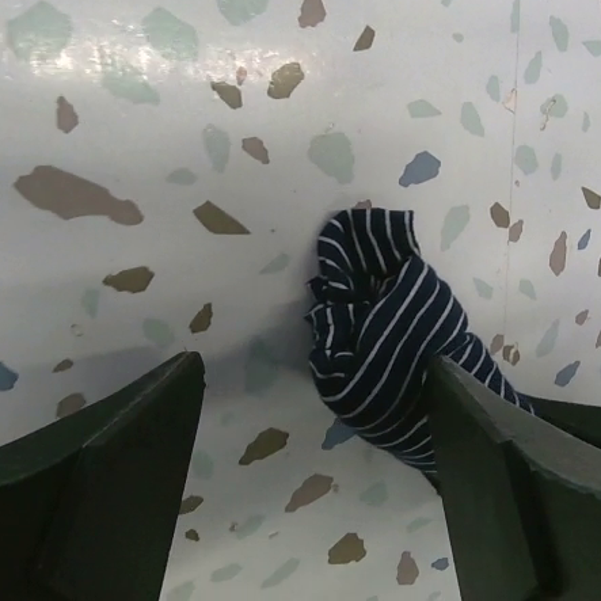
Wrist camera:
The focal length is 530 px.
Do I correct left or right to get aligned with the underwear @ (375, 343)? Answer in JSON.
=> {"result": "right"}
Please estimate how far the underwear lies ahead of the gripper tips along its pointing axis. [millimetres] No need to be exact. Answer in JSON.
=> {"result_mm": 10}
